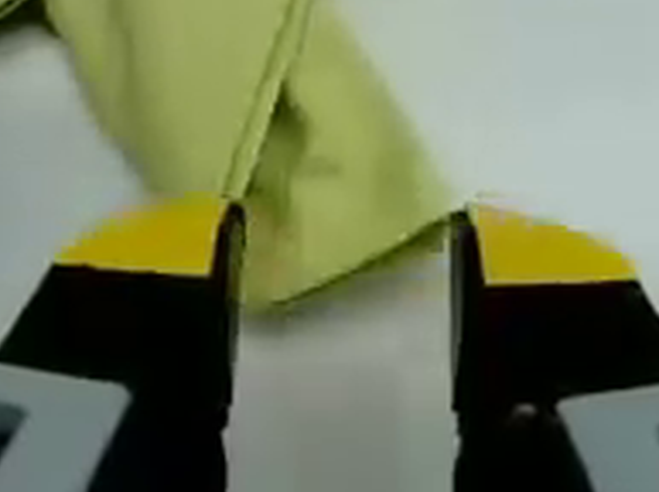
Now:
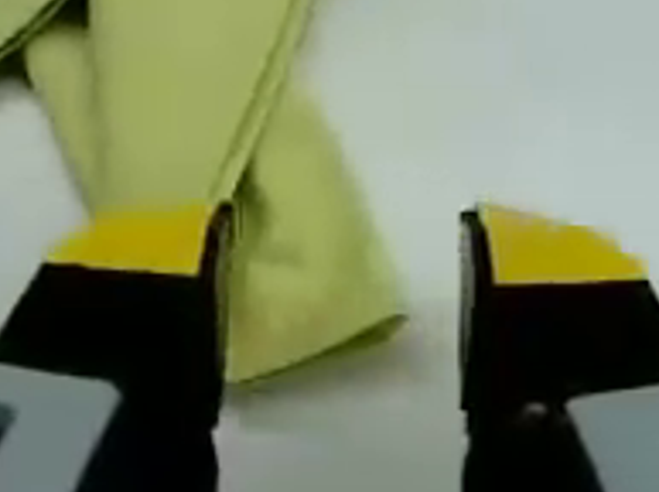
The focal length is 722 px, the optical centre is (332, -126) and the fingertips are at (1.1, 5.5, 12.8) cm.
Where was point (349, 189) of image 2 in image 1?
[385, 105]
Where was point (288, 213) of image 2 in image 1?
[327, 128]
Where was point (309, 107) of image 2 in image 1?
[337, 28]
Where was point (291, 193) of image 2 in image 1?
[328, 109]
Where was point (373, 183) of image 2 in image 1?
[408, 98]
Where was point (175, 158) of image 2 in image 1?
[204, 90]
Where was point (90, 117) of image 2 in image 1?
[116, 54]
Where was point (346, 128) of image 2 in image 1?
[375, 47]
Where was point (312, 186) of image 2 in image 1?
[347, 103]
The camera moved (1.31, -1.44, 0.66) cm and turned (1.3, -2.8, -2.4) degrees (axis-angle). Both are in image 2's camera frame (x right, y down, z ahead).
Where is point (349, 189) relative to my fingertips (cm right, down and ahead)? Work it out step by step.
Match in image 1: (385, 105)
Lens distortion: too large to triangulate
Depth ≈ 14.9 cm
Right of the camera ≈ 0.4 cm
Down from the camera ≈ 7.0 cm
From the fingertips = (right, down, depth) - fingertips = (0.4, 7.0, 14.9) - (1.1, 5.5, 12.8) = (-0.7, 1.5, 2.1) cm
Between the fingers? no
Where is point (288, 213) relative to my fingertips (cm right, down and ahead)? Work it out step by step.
Match in image 1: (327, 128)
Lens distortion: too large to triangulate
Depth ≈ 14.3 cm
Right of the camera ≈ -1.0 cm
Down from the camera ≈ 7.3 cm
From the fingertips = (right, down, depth) - fingertips = (-1.0, 7.3, 14.3) - (1.1, 5.5, 12.8) = (-2.1, 1.8, 1.5) cm
Between the fingers? no
